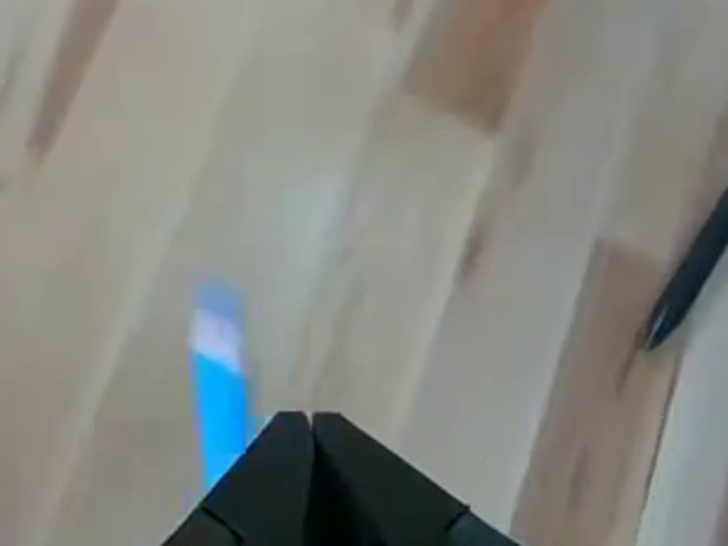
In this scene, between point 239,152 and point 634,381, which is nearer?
point 239,152

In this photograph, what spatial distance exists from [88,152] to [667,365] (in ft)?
0.68

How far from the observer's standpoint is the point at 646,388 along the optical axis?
0.28m

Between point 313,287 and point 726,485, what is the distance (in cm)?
16.0

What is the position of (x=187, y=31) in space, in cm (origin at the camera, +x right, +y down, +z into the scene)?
(-5.8, -7.8, 24.8)

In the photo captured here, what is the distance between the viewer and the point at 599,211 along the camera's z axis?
0.28 meters

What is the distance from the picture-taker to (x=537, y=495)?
0.26 metres

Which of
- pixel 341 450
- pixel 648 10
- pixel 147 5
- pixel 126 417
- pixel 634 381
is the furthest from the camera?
pixel 648 10

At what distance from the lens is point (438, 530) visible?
0.230 feet

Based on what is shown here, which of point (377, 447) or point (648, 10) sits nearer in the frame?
point (377, 447)

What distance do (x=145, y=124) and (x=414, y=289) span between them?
102mm

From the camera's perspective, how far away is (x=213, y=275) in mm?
236

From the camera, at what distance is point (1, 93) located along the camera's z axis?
22.5 centimetres

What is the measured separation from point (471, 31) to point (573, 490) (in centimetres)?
16.0

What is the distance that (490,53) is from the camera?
0.28 meters

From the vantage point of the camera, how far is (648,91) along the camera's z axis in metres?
0.30

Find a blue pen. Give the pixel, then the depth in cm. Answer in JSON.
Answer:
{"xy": [216, 369], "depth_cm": 23.1}

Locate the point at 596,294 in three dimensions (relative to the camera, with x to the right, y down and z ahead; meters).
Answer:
(0.078, 0.008, 0.277)
